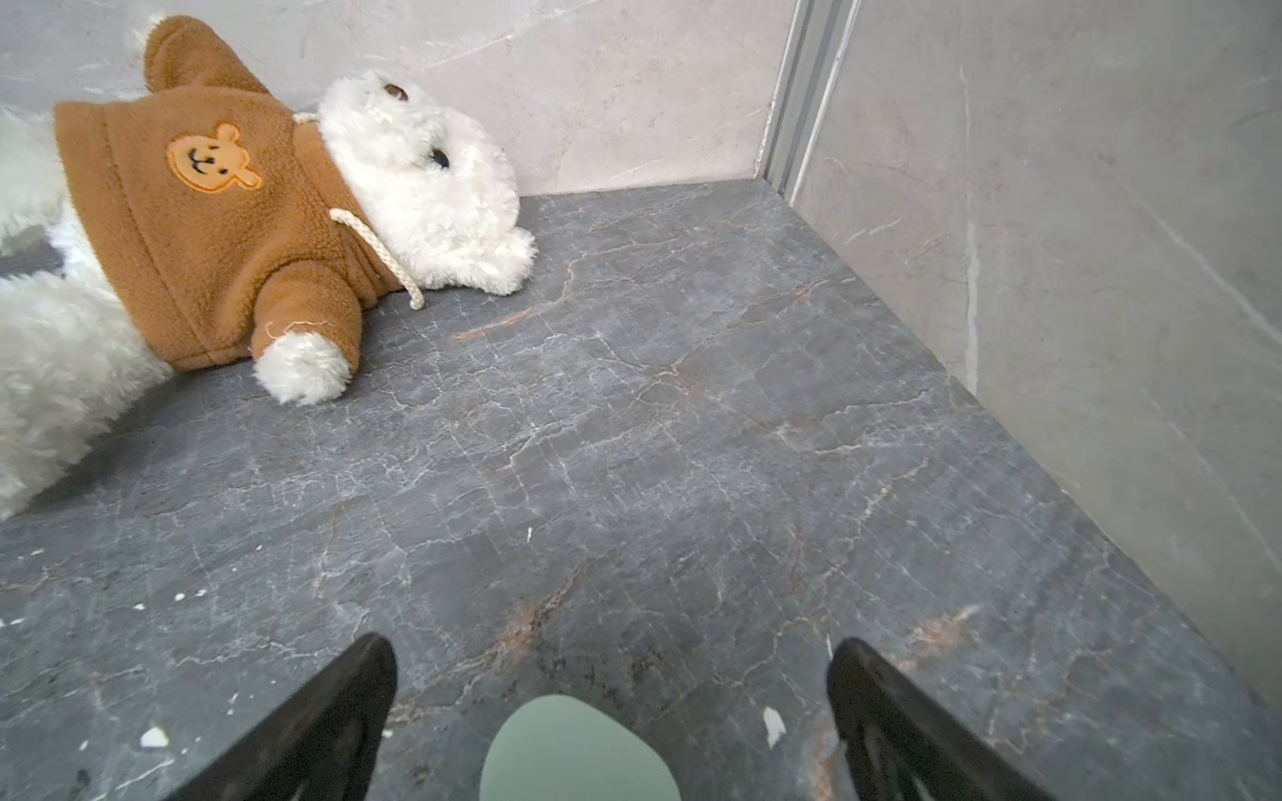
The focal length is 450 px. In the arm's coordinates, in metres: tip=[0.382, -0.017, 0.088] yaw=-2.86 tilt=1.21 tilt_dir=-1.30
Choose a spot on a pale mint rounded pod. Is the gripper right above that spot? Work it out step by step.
Pale mint rounded pod: pixel (576, 753)
Going straight down, the gripper lands at: (603, 715)
Offset right in the picture ≈ -0.008 m
Offset up in the picture ≈ -0.009 m
Picture right, in the arm's axes = (cos(yaw), sin(yaw)) = (cos(-2.86), sin(-2.86)) = (-0.961, -0.278)
Picture up, in the arm's axes = (-sin(yaw), cos(yaw)) = (0.278, -0.961)
Move = offset right × picture right + offset up × picture up = -0.008 × (-0.961, -0.278) + (-0.009) × (0.278, -0.961) = (0.005, 0.011) m
Target = tip + move = (0.382, -0.017) + (0.005, 0.011) = (0.387, -0.006) m
Distance to move = √(0.005² + 0.011²) = 0.012 m
Lined up (within 0.02 m)? 0.012 < 0.02, so yes
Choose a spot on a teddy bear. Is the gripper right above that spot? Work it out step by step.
Teddy bear: pixel (207, 207)
Going straight down, the gripper lands at: (603, 715)
Offset right in the picture ≈ -0.187 m
Offset up in the picture ≈ 0.179 m
Picture right, in the arm's axes = (cos(yaw), sin(yaw)) = (cos(-2.86), sin(-2.86)) = (-0.961, -0.278)
Picture up, in the arm's axes = (-sin(yaw), cos(yaw)) = (0.278, -0.961)
Move = offset right × picture right + offset up × picture up = -0.187 × (-0.961, -0.278) + 0.179 × (0.278, -0.961) = (0.229, -0.120) m
Target = tip + move = (0.382, -0.017) + (0.229, -0.120) = (0.611, -0.137) m
Distance to move = √(0.229² + (-0.120)²) = 0.259 m
Lined up (within 0.02 m)? 0.259 ≥ 0.02, so no
